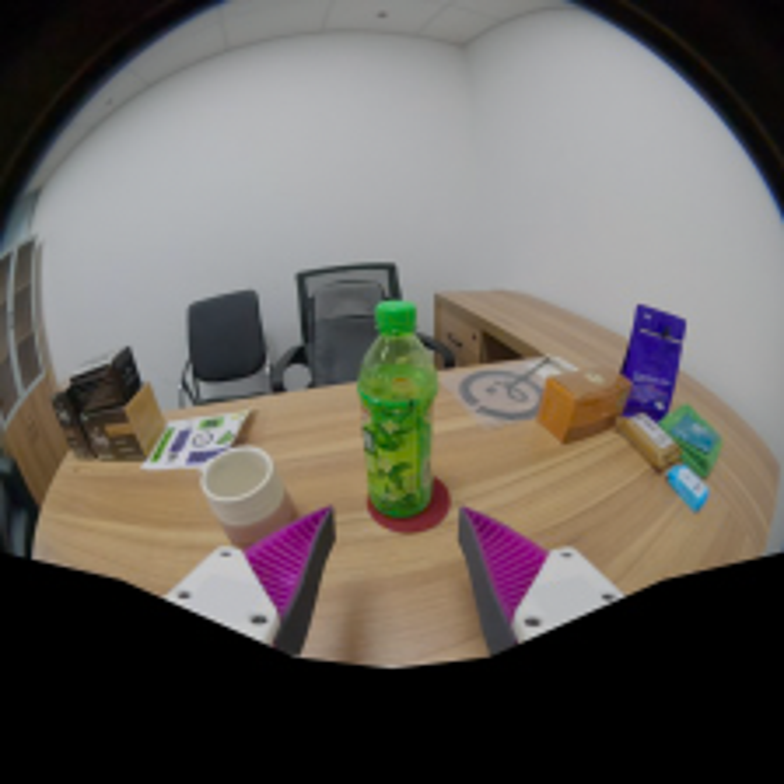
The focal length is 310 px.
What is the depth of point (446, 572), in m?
0.229
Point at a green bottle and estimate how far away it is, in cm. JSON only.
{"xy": [400, 414], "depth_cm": 21.9}
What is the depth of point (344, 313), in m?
1.072
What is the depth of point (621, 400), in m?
0.363
